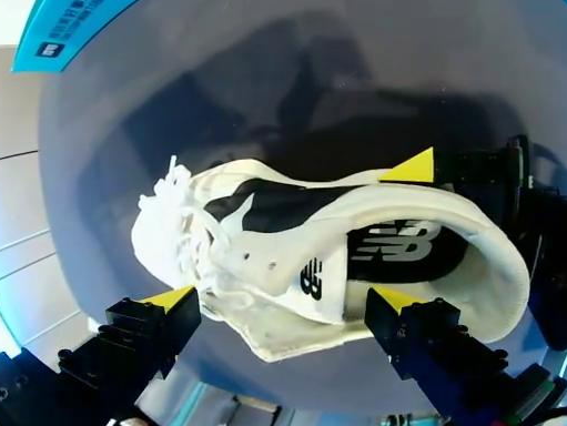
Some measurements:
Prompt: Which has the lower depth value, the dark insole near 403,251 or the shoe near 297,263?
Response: shoe

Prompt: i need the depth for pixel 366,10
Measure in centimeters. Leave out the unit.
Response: 12.8

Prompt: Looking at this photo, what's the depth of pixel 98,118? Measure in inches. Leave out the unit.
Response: 9.5

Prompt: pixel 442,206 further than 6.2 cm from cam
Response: yes

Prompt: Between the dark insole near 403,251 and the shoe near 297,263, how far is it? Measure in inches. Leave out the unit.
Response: 3.4

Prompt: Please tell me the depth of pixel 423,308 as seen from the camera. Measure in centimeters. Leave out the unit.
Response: 7.5

